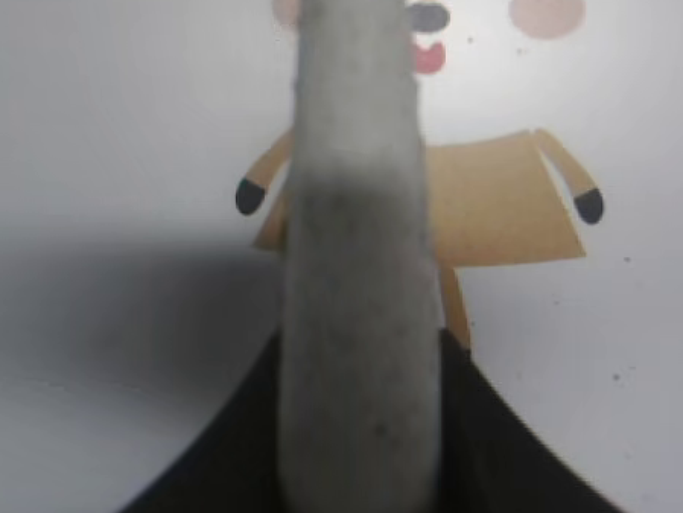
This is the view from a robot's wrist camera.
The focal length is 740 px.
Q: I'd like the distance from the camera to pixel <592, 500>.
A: 0.075m.
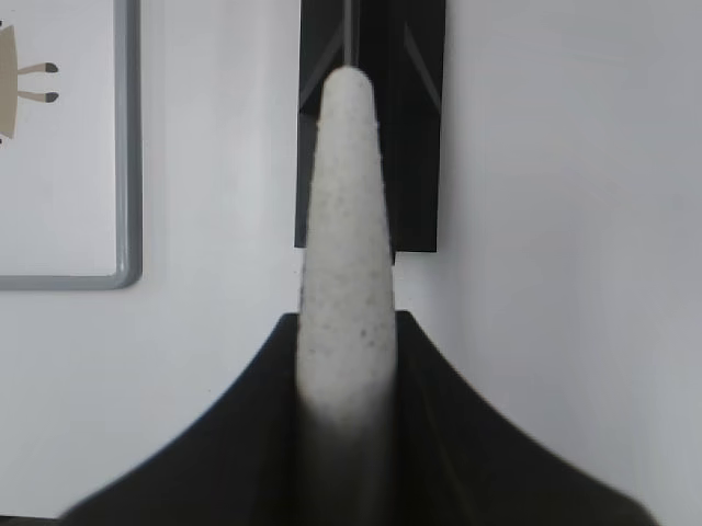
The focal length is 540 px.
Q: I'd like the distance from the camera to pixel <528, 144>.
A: 0.296m.
